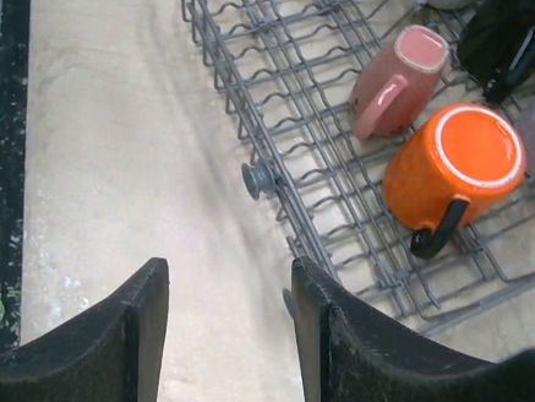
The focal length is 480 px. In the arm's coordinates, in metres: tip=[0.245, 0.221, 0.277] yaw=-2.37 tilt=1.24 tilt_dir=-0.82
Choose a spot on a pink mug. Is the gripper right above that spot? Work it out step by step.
Pink mug: at (394, 86)
Where the gripper would land: (219, 343)
Error right in the picture ≈ 0.142 m
Error up in the picture ≈ 0.196 m
Picture right, in the arm's axes = (cos(yaw), sin(yaw)) = (cos(-2.37), sin(-2.37)) = (-0.717, -0.697)
Picture up, in the arm's axes = (-sin(yaw), cos(yaw)) = (0.697, -0.717)
Move = error right × picture right + error up × picture up = 0.142 × (-0.717, -0.697) + 0.196 × (0.697, -0.717) = (0.035, -0.240) m
Target = tip + move = (0.245, 0.221) + (0.035, -0.240) = (0.280, -0.019) m
Distance to move = √(0.035² + (-0.240)²) = 0.243 m
Lined up (within 0.02 m)? 0.243 ≥ 0.02, so no
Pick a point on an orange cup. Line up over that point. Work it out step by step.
Orange cup: at (460, 164)
Where the gripper would land: (219, 343)
Error right in the picture ≈ 0.179 m
Error up in the picture ≈ 0.120 m
Picture right, in the arm's axes = (cos(yaw), sin(yaw)) = (cos(-2.37), sin(-2.37)) = (-0.717, -0.697)
Picture up, in the arm's axes = (-sin(yaw), cos(yaw)) = (0.697, -0.717)
Move = error right × picture right + error up × picture up = 0.179 × (-0.717, -0.697) + 0.120 × (0.697, -0.717) = (-0.045, -0.211) m
Target = tip + move = (0.245, 0.221) + (-0.045, -0.211) = (0.200, 0.010) m
Distance to move = √((-0.045)² + (-0.211)²) = 0.216 m
Lined up before the move (within 0.02 m)? 0.216 ≥ 0.02, so no
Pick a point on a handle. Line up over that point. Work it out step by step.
Handle: at (427, 242)
Where the gripper would land: (219, 343)
Error right in the picture ≈ 0.167 m
Error up in the picture ≈ 0.074 m
Picture right, in the arm's axes = (cos(yaw), sin(yaw)) = (cos(-2.37), sin(-2.37)) = (-0.717, -0.697)
Picture up, in the arm's axes = (-sin(yaw), cos(yaw)) = (0.697, -0.717)
Move = error right × picture right + error up × picture up = 0.167 × (-0.717, -0.697) + 0.074 × (0.697, -0.717) = (-0.068, -0.169) m
Target = tip + move = (0.245, 0.221) + (-0.068, -0.169) = (0.177, 0.052) m
Distance to move = √((-0.068)² + (-0.169)²) = 0.182 m
Lined up before the move (within 0.02 m)? 0.182 ≥ 0.02, so no
